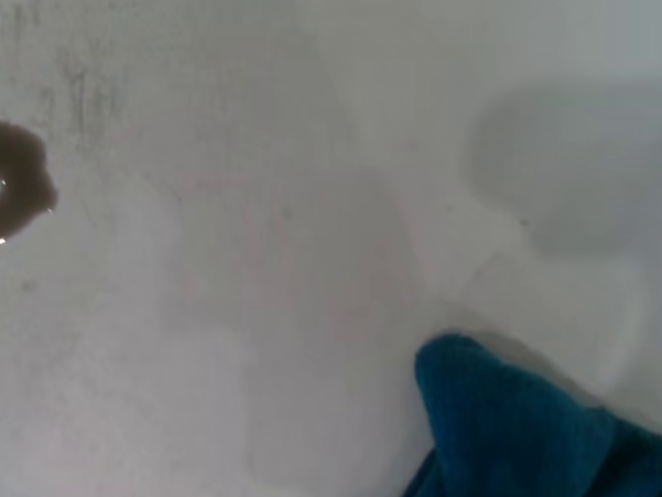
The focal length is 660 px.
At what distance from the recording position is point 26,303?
20.9cm

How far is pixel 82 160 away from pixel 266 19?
0.072 meters

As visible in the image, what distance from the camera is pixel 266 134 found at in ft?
0.707

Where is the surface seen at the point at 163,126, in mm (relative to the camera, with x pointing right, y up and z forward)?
(-53, 39, 211)

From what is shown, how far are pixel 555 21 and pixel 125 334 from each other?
177 millimetres

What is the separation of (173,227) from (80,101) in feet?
0.155

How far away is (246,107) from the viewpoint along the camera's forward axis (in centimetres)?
21.4

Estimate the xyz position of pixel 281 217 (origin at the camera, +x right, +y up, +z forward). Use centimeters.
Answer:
(-1.6, 1.0, 21.8)

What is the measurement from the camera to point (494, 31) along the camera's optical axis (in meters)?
0.226

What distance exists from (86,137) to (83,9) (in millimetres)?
38

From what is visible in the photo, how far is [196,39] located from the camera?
210mm

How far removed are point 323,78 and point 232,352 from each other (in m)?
0.094

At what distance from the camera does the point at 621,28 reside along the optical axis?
232 millimetres

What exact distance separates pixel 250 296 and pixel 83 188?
0.203 feet

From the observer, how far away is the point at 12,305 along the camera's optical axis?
8.21 inches

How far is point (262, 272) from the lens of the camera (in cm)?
21.8

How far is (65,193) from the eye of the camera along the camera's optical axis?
0.209 m

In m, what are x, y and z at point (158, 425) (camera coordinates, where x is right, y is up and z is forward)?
(-0.056, -0.057, 0.216)
